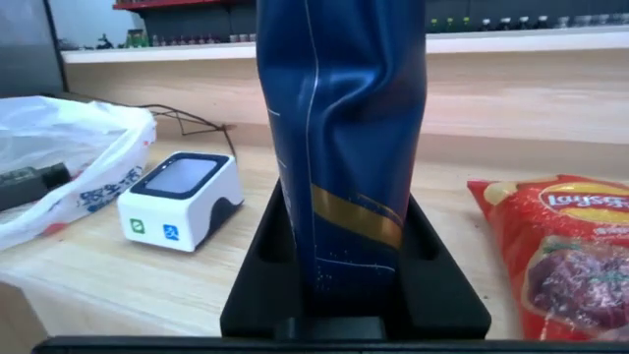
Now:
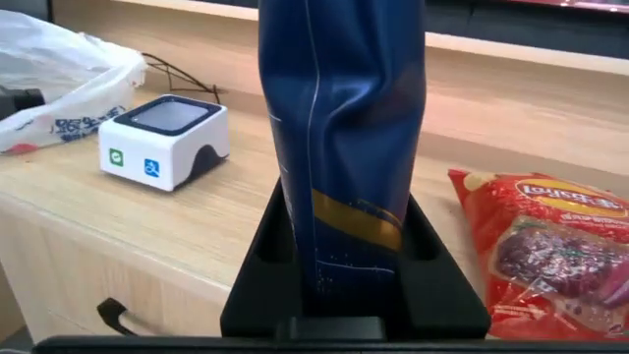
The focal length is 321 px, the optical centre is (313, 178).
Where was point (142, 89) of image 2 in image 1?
[157, 142]
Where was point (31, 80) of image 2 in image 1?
[55, 153]
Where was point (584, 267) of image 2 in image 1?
[626, 292]
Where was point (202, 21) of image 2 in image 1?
[202, 63]
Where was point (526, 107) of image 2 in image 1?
[542, 93]
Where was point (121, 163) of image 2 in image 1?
[142, 231]
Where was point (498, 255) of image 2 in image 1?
[530, 283]
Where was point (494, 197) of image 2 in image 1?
[518, 212]
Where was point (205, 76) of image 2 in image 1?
[214, 115]
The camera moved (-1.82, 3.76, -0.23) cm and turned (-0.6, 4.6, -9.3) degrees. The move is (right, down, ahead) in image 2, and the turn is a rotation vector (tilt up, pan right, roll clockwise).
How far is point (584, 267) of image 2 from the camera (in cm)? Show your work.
Same point in image 1: (626, 292)
Lens distortion: small
Without the rotation = (626, 292) rotated by (0.6, -4.6, 9.3) degrees = (558, 324)
Disparity in y = 324 − 267 = 57 px
Pixels from centre = 324 − 178 = 146 px
Depth = (focal length × move down − pixels from centre × move ahead) / disparity = (321 × 3.76 − 146 × (-0.23)) / 57 = (1206.96 − (-33.58)) / 57 = 1240.54 / 57 = 21.8 cm
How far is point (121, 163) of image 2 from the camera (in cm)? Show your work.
Same point in image 1: (142, 231)
Lens distortion: small
Without the rotation = (142, 231) rotated by (0.6, -4.6, 9.3) degrees = (101, 198)
Disparity in y = 198 − 163 = 35 px
Pixels from centre = 198 − 178 = 20 px
Depth = (focal length × move down − pixels from centre × move ahead) / disparity = (321 × 3.76 − 20 × (-0.23)) / 35 = (1206.96 − (-4.6)) / 35 = 1211.56 / 35 = 34.6 cm
